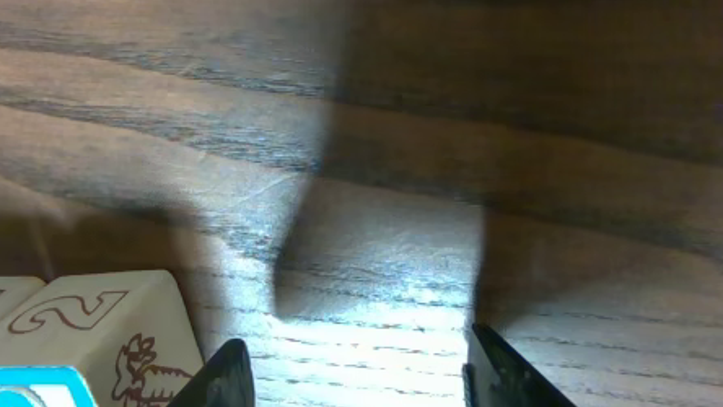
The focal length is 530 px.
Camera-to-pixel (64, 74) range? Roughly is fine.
4 inches
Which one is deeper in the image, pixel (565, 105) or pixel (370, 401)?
pixel (370, 401)
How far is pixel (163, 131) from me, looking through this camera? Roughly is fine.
4 inches
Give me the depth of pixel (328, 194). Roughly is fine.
4 inches
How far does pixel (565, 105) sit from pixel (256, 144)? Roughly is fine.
2 inches
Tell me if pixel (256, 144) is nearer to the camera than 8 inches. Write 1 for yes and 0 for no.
1
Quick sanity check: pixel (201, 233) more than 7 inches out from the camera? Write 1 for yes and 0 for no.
0
